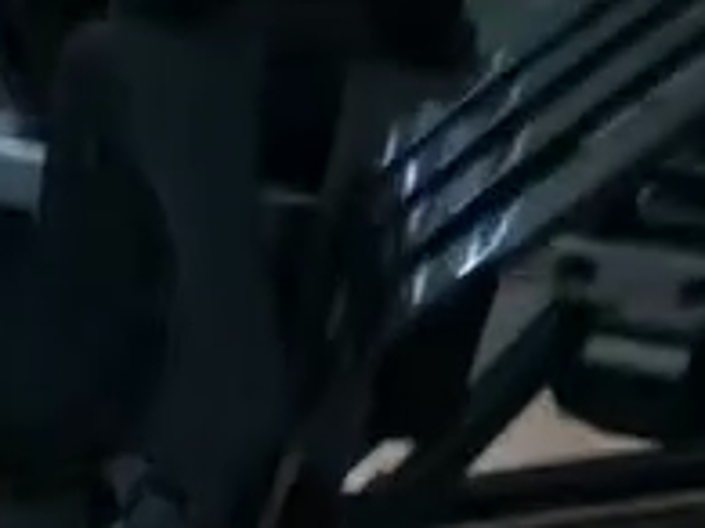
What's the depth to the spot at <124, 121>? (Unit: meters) 0.164
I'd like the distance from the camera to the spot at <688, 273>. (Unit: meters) 0.202
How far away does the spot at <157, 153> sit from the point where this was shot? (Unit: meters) 0.160
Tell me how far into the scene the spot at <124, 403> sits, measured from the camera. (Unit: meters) 0.157
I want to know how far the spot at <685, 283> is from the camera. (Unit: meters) 0.206
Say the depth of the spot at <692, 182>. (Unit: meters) 0.209
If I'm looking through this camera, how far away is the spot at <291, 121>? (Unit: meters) 0.184
